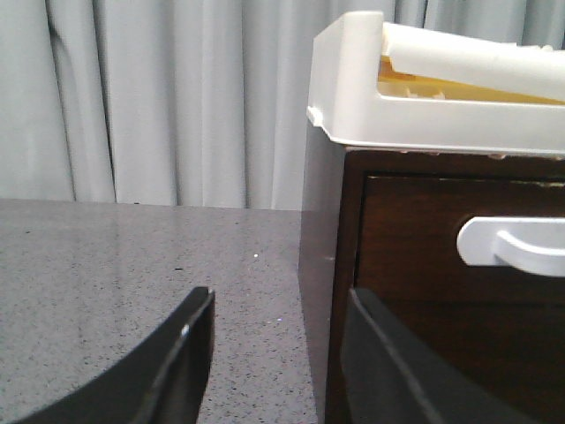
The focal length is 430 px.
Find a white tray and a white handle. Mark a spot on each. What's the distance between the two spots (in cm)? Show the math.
White tray: at (441, 87), depth ≈ 24.9 cm
White handle: at (512, 243), depth ≈ 24.3 cm
Difference across the image ≈ 9.5 cm
Depth difference = 24.9 - 24.3 = 0.6 cm
Distance = √(difference across the image² + depth difference²) = √(9.5² + 0.6²) = 9.5 cm
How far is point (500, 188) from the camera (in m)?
0.25
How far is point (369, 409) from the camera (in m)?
0.09
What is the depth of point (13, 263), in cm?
58.2
